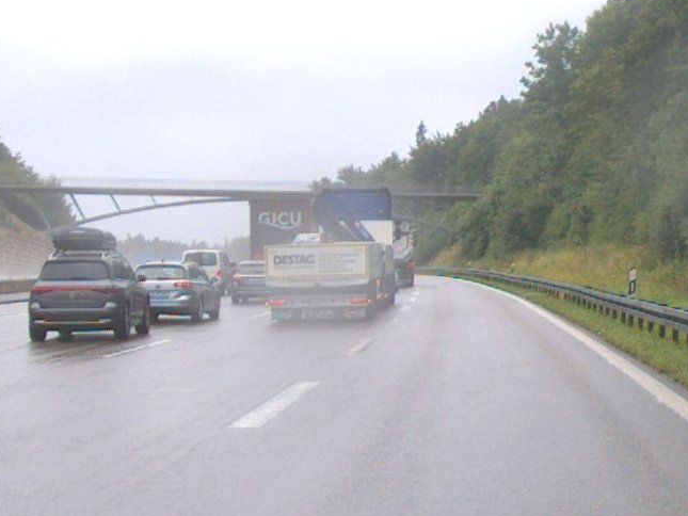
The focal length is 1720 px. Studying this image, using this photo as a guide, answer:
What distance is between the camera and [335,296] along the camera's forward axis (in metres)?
50.9

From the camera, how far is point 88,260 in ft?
110

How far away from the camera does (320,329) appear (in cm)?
4271

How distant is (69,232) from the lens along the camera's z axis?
3375 centimetres

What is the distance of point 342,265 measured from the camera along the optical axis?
42694mm

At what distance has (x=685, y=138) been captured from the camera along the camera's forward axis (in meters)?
68.9

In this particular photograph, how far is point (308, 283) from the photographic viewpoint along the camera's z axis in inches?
1684

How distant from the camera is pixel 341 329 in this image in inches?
1682

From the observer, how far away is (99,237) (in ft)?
110
